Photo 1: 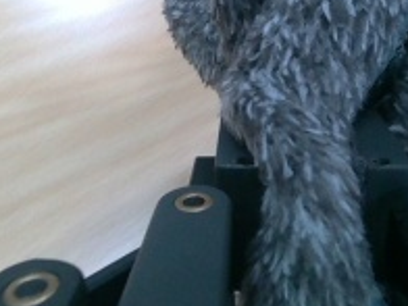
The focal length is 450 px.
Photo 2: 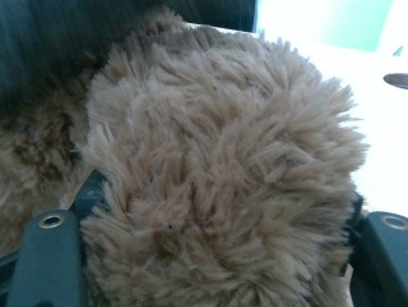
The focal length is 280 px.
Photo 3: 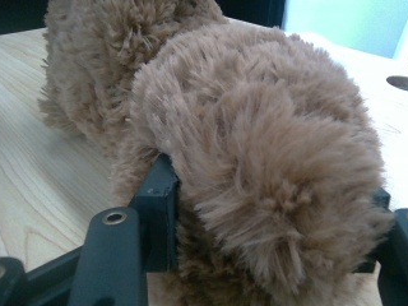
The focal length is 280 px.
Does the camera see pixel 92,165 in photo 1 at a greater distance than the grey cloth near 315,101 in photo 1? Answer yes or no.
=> Yes
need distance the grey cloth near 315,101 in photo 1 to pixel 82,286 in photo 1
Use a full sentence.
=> Measured in 3D, the distance from the grey cloth near 315,101 in photo 1 to pixel 82,286 in photo 1 is 5.4 centimetres.
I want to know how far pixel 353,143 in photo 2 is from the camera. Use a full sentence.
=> Relative to the camera, pixel 353,143 in photo 2 sits at a depth of 7.7 centimetres.
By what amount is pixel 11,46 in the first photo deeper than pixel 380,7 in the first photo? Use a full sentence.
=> How much farther pixel 11,46 in the first photo is than pixel 380,7 in the first photo from the camera: 15.7 centimetres.
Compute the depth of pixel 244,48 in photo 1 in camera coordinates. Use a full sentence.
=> Pixel 244,48 in photo 1 sits 9.8 centimetres from the camera.
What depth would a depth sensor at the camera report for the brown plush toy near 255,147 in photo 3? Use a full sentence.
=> From the lens, the brown plush toy near 255,147 in photo 3 is about 7.0 centimetres away.
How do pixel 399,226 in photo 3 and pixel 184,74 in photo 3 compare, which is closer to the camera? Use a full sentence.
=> Of pixel 399,226 in photo 3 and pixel 184,74 in photo 3, the one in front from the camera's view is pixel 399,226 in photo 3.
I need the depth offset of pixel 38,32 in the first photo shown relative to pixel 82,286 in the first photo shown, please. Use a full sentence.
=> Measured from the camera, pixel 38,32 in the first photo shown sits behind pixel 82,286 in the first photo shown by 18.8 centimetres.
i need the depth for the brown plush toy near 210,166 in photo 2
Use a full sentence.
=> The camera depth at the brown plush toy near 210,166 in photo 2 is 7.1 centimetres.
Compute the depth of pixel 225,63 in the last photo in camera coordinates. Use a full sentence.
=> Looking through the camera, pixel 225,63 in the last photo is about 9.0 centimetres away.
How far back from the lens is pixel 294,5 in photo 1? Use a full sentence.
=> From where the picture was taken, pixel 294,5 in photo 1 is about 9.4 centimetres away.
